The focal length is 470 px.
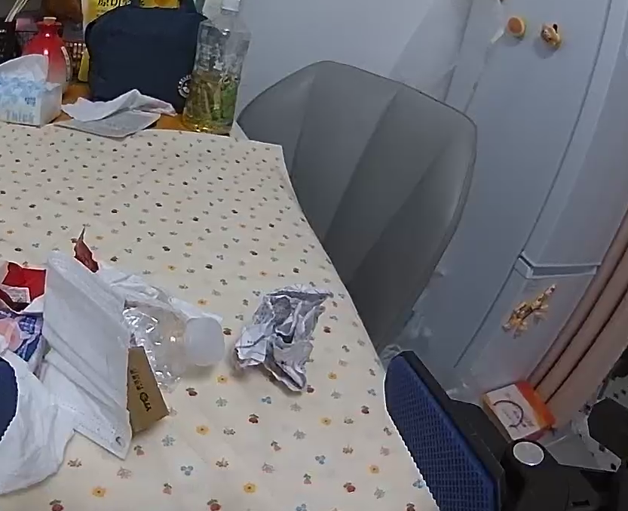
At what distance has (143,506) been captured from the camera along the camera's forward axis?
0.22m

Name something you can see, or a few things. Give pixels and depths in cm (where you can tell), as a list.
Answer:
- white face mask (87, 342): 23.0 cm
- white plastic bag (29, 437): 20.3 cm
- small brown box (145, 395): 24.7 cm
- crushed clear bottle (177, 334)
- red wrapper (15, 281): 31.1 cm
- navy bag (147, 47): 70.0 cm

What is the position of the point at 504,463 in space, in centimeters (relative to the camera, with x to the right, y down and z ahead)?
(3.8, 3.8, 7.6)

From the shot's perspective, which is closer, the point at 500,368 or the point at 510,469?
the point at 510,469

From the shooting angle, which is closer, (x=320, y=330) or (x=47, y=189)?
(x=320, y=330)

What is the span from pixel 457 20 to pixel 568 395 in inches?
49.08

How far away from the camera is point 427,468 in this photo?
9.3cm

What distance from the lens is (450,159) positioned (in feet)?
2.41

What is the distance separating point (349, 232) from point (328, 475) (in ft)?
2.00

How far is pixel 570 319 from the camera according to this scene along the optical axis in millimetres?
1401

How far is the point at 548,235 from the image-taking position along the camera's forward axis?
1.06 meters

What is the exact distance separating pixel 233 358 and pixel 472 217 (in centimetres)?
109.3

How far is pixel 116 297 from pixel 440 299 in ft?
4.21

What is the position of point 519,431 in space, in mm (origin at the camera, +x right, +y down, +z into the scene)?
(674, 543, 1291)

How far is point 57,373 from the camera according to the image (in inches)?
9.72

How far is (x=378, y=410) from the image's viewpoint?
1.134ft

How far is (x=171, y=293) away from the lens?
38.2 cm

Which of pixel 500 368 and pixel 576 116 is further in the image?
pixel 500 368
